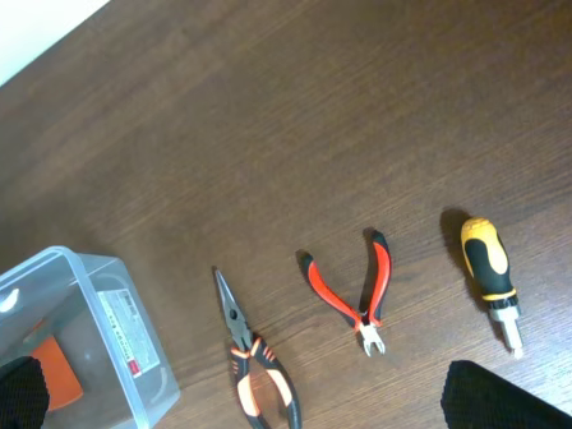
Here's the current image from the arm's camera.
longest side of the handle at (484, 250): 0.075 m.
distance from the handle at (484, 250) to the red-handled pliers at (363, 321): 0.116 m.
